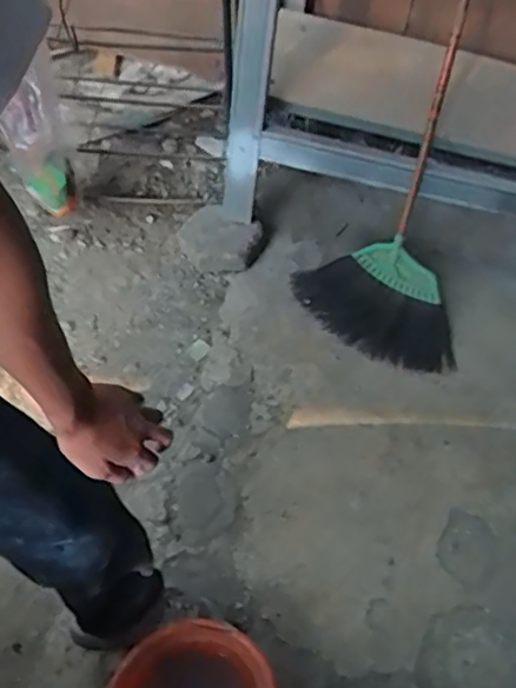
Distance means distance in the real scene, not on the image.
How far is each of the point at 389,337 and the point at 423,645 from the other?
0.67 metres

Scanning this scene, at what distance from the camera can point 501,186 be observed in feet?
4.57

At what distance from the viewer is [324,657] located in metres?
1.14

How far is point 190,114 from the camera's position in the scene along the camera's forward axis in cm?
187.1

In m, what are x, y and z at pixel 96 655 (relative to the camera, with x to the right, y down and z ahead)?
(-0.281, 0.544, 1.169)

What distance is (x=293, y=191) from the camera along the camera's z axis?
5.830ft

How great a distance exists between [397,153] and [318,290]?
1.196ft

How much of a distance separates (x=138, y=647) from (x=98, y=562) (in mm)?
310

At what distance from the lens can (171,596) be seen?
113.5 cm

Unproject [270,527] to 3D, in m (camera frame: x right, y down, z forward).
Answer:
(0.025, 0.352, 1.266)

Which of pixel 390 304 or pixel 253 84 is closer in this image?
pixel 253 84

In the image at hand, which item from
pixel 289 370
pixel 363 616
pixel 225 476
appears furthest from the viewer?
pixel 289 370

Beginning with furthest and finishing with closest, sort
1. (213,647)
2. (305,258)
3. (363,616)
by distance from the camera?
(305,258)
(363,616)
(213,647)

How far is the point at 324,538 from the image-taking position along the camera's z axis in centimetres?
125.1

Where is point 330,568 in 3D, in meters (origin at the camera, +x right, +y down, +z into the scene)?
(0.135, 0.418, 1.216)

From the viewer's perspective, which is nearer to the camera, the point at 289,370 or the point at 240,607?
the point at 240,607

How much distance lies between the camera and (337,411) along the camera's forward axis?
1400mm

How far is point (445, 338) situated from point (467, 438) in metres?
0.24

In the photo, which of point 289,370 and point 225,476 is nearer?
point 225,476

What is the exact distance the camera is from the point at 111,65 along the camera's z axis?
6.511 ft

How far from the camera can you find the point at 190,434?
4.633ft

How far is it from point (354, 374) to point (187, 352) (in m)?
0.39

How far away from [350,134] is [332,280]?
1.111ft
